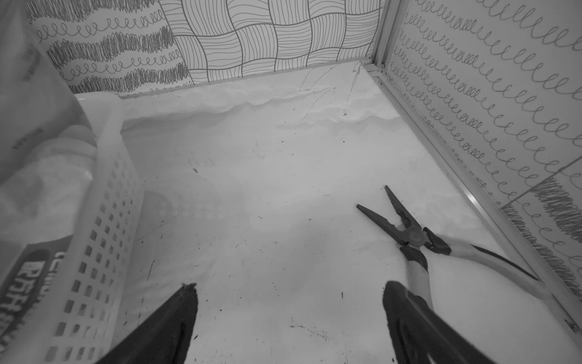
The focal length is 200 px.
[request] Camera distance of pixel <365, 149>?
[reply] 11.0 inches.
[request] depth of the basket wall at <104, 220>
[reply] 6.3 inches.
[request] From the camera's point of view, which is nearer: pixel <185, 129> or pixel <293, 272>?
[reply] Pixel <293, 272>.
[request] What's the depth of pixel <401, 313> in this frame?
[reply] 3.2 inches.
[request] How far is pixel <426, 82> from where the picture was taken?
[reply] 13.5 inches.
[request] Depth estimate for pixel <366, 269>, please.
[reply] 7.6 inches.
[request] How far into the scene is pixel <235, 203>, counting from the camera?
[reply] 9.4 inches.
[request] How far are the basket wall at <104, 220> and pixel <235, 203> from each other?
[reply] 4.5 inches.
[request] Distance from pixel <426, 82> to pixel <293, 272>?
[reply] 14.2 inches.
